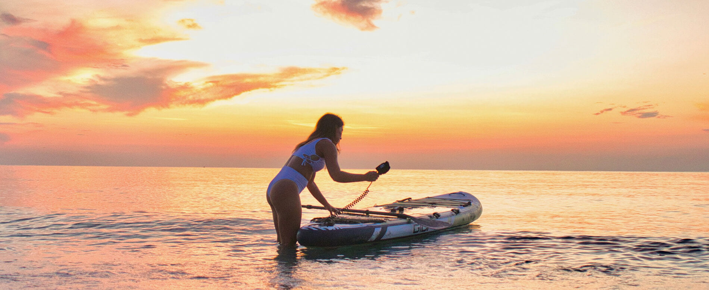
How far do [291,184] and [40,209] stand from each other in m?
15.6

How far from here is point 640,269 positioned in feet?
25.0

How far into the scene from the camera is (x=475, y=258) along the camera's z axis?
28.0 ft

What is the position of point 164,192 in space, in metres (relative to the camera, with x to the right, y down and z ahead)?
(-13.02, 3.28, 31.91)

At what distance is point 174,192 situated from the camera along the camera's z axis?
32.3 metres

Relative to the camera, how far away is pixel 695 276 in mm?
7129

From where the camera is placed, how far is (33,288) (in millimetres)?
5906

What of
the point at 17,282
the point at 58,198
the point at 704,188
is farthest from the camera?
the point at 704,188

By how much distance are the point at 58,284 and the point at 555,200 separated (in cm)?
2513

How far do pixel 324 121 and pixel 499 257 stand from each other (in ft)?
13.5

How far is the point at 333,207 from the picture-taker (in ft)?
28.3

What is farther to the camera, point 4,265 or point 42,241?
point 42,241

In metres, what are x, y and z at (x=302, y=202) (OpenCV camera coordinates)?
(-2.90, 3.16, 25.72)

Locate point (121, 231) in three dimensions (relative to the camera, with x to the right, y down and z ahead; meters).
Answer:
(-6.08, 2.25, 12.15)

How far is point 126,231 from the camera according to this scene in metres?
12.0

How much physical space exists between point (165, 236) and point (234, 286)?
6.00m

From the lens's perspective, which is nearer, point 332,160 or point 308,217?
point 332,160

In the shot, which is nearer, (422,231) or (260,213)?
(422,231)

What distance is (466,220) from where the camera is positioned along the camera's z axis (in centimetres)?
1366

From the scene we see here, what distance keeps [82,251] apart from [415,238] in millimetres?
6968

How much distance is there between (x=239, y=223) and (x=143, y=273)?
23.3 ft

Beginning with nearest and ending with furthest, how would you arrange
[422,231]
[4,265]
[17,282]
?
[17,282], [4,265], [422,231]

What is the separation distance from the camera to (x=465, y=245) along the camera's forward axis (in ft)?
33.3
